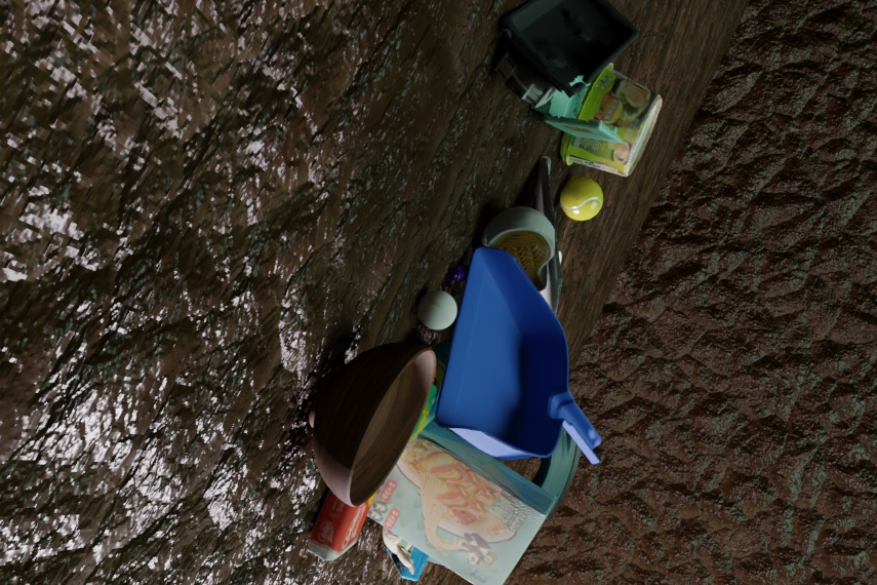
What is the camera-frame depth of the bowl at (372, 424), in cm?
79.7
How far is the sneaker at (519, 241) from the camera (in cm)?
113.4
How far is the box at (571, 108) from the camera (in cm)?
109.8
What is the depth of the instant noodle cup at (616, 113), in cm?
128.9
